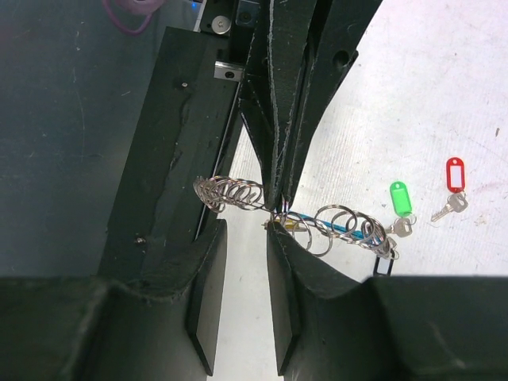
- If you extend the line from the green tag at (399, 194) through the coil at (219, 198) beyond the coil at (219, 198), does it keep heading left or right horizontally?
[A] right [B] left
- B
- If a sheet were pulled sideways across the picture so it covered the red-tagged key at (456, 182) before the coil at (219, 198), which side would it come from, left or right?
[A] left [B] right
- B
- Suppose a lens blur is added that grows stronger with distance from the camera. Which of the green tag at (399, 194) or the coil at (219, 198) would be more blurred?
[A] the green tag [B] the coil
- A
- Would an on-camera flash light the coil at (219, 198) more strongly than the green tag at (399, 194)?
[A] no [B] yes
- B
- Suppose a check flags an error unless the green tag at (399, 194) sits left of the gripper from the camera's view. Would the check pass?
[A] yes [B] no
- B
